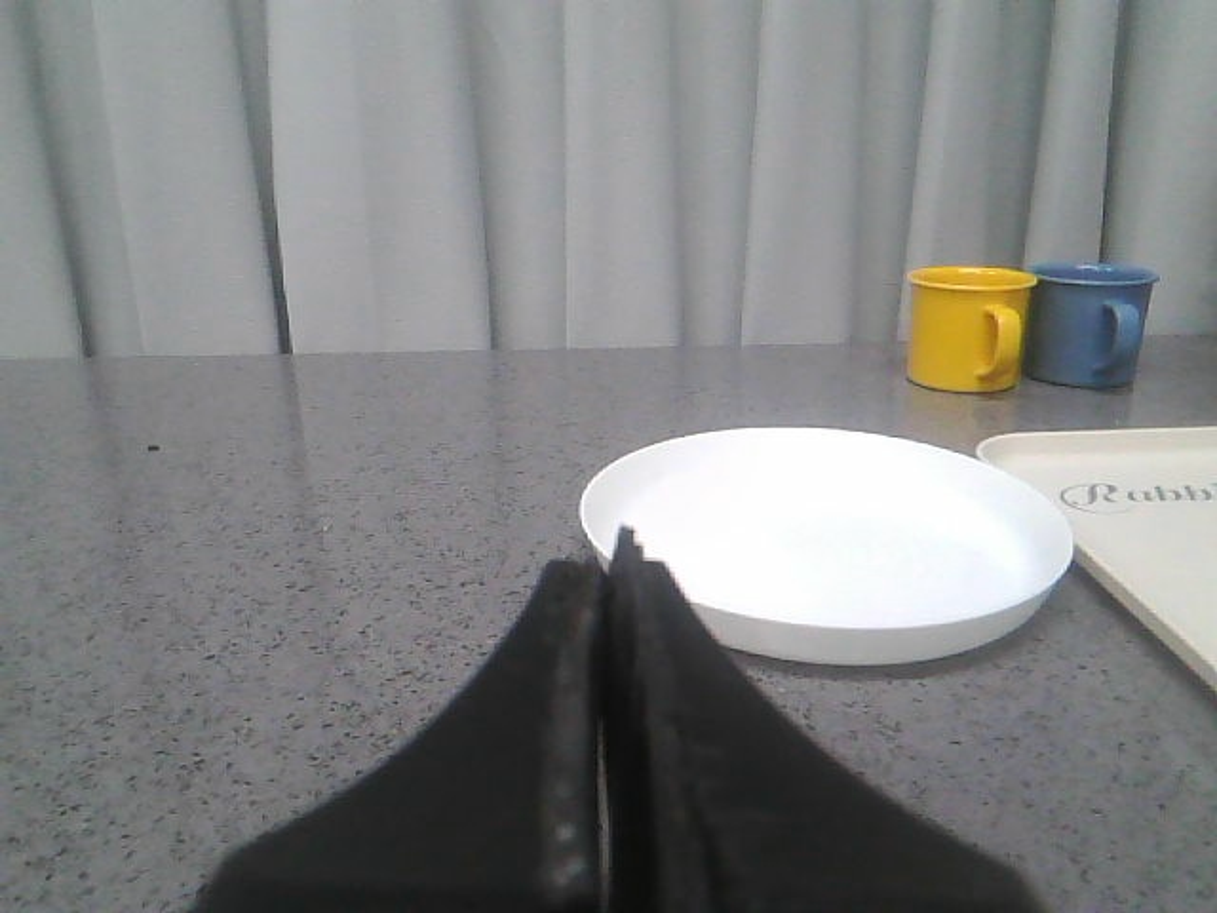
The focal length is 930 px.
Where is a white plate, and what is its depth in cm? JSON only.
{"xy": [818, 543], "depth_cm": 38.7}
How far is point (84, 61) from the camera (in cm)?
65.6
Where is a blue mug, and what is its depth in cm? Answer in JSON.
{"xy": [1088, 305], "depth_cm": 56.6}
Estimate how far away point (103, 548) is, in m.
0.397
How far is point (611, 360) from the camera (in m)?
0.687
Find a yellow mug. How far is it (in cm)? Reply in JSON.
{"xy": [970, 309], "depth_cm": 56.0}
